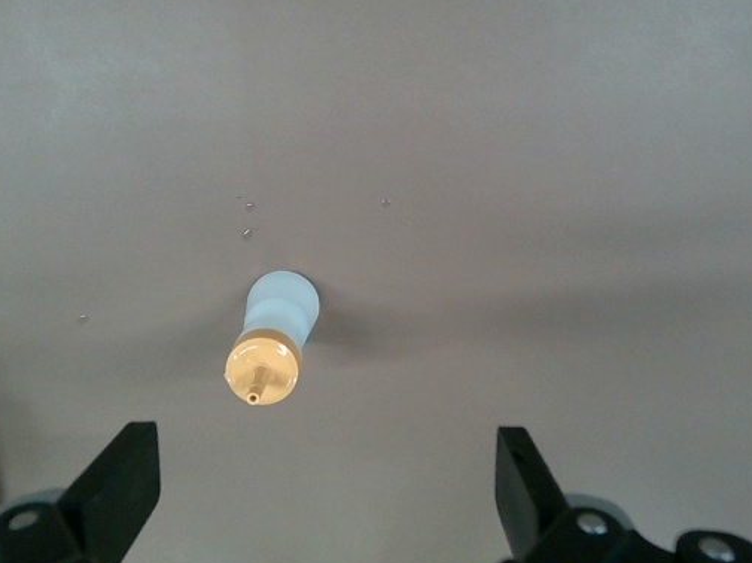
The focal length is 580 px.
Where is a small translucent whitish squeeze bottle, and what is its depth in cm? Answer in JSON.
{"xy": [262, 371], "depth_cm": 40.9}
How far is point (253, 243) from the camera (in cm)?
56.2
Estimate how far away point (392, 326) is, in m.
0.579
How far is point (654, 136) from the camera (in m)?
0.547
